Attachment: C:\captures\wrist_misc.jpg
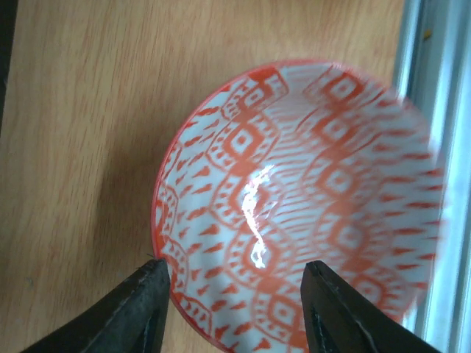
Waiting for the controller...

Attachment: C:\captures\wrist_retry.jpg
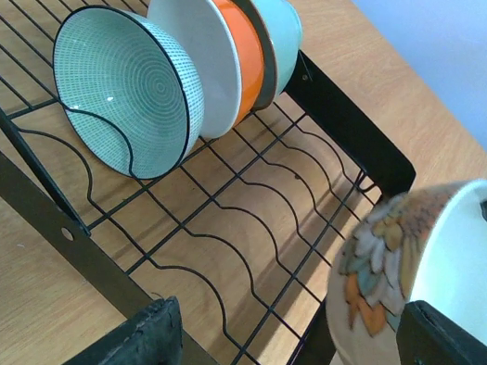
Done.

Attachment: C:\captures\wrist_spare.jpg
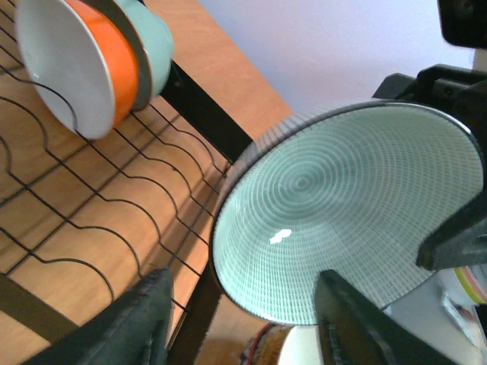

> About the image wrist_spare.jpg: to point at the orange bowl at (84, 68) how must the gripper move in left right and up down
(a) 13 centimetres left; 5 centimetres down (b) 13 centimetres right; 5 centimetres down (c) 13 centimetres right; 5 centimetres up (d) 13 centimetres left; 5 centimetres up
d
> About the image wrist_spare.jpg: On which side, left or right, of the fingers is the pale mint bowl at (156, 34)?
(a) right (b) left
b
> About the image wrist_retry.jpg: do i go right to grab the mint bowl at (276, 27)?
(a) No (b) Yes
a
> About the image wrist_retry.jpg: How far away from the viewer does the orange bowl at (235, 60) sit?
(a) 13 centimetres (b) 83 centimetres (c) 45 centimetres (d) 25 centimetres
d
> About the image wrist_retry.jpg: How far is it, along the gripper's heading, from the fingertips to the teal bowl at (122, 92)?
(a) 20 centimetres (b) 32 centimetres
a
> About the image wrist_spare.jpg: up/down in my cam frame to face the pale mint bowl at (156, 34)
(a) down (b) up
b
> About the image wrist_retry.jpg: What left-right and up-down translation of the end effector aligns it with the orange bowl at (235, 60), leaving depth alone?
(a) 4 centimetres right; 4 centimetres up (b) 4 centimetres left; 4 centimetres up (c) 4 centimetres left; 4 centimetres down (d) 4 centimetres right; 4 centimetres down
b
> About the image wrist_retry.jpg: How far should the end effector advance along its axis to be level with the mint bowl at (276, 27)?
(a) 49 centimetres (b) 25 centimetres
b
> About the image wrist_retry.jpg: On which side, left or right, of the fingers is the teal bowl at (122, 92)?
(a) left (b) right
a
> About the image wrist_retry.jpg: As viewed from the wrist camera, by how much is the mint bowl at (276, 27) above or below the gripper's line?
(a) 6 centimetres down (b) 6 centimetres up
b
